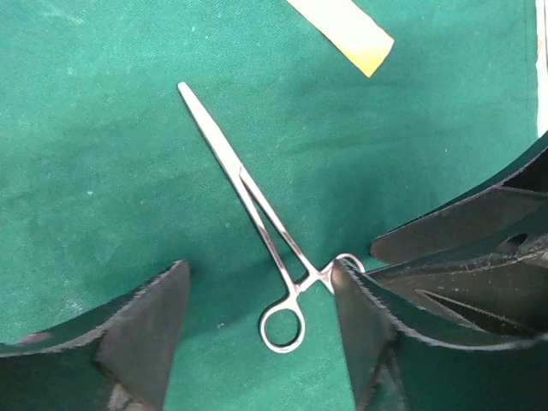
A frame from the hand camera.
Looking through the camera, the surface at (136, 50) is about 12.7 centimetres away.
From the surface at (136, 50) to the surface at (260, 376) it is 16.3 centimetres.
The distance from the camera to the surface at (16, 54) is 11.4 centimetres.
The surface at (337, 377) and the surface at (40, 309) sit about 15.6 centimetres from each other.
